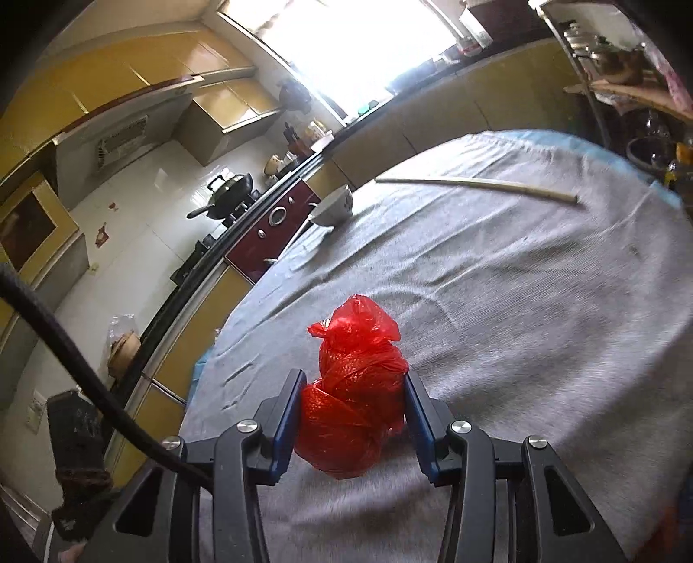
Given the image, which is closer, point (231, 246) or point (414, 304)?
point (414, 304)

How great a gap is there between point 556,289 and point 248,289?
78.5 cm

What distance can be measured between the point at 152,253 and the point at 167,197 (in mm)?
361

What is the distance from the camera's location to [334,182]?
1312 millimetres

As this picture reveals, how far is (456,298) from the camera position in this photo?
206 millimetres

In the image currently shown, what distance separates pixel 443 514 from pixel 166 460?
0.430 ft

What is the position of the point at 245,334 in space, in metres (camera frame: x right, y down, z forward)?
(-0.216, 0.060, 0.520)

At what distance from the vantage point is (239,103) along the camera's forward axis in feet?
4.124

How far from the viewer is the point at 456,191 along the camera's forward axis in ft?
1.065

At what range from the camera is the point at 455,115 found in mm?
979

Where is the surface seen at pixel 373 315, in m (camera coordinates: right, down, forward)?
(0.010, 0.004, 0.116)

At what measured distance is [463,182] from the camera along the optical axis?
0.324 metres

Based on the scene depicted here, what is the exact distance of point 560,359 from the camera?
0.376 feet

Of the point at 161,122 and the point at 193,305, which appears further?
the point at 161,122

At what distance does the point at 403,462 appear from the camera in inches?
5.61

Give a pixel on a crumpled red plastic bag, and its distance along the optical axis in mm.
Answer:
[360, 342], 110 mm

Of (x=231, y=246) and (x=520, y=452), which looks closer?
(x=520, y=452)

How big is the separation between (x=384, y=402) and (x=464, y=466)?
49 millimetres
